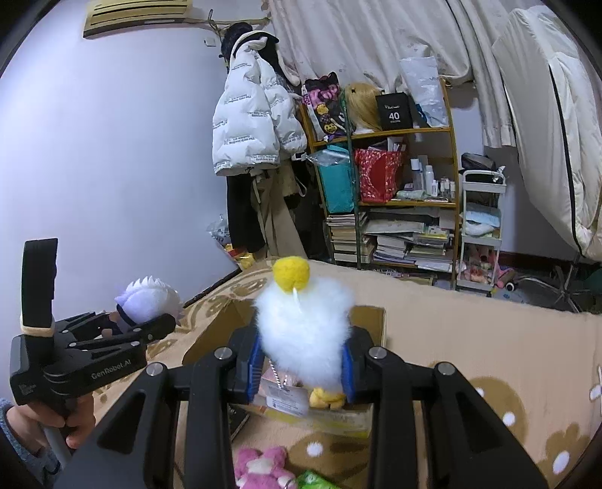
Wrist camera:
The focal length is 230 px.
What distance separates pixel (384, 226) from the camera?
1.092 meters
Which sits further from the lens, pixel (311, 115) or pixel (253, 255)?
Pixel (253, 255)
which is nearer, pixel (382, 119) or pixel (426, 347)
Pixel (426, 347)
